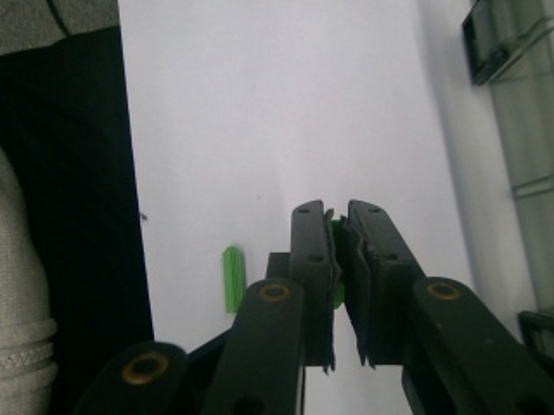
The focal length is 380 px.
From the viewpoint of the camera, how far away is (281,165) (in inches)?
6.11

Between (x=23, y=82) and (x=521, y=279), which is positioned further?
(x=23, y=82)

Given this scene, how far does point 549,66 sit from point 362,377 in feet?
0.415

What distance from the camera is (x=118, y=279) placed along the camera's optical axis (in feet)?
0.793

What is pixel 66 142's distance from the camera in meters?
0.255

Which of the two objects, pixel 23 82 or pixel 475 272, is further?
pixel 23 82

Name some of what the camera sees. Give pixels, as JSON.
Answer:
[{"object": "small green plug", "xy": [338, 294]}]

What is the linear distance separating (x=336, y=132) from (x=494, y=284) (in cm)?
8.8

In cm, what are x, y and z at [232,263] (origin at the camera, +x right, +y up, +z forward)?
(-1.7, -2.2, 14.9)

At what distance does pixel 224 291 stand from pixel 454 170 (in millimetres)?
106

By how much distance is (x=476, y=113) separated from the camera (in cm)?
15.1

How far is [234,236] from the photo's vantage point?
154 mm

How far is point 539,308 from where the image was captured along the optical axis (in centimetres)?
13.9

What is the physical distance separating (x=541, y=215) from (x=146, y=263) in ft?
0.493

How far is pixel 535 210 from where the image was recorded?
12.9 centimetres

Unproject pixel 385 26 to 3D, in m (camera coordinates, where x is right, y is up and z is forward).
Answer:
(0.046, 0.078, 0.158)

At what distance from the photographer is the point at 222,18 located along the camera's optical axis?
6.44 inches

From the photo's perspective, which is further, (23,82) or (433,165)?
(23,82)
